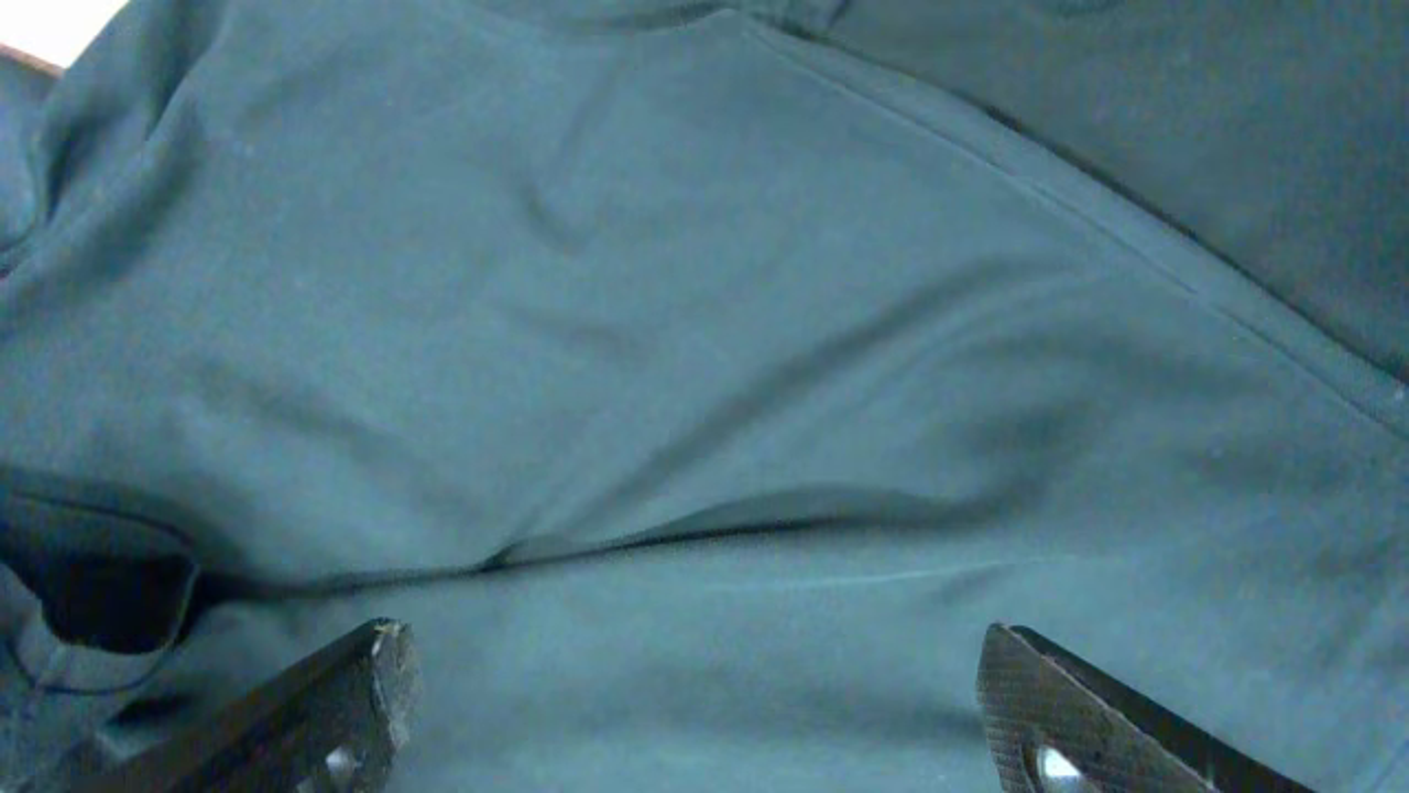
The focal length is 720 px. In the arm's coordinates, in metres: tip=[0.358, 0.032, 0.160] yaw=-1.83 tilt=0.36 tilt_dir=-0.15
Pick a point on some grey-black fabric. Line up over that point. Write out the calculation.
Grey-black fabric: at (575, 331)
Where the gripper would land: (719, 455)
Error right in the picture ~ -0.052 m
Error up in the picture ~ 0.045 m
Picture right, in the arm's axes = (cos(yaw), sin(yaw)) = (cos(-1.83), sin(-1.83)) = (-0.256, -0.967)
Picture up, in the arm's axes = (-sin(yaw), cos(yaw)) = (0.967, -0.256)
Move = error right * picture right + error up * picture up = -0.052 * (-0.256, -0.967) + 0.045 * (0.967, -0.256) = (0.057, 0.039) m
Goal = tip + move = (0.358, 0.032) + (0.057, 0.039) = (0.415, 0.071) m
Length of the move = sqrt(0.057**2 + 0.039**2) = 0.069 m
Lined up before moving (within 0.02 m)? 0.069 >= 0.02, so no
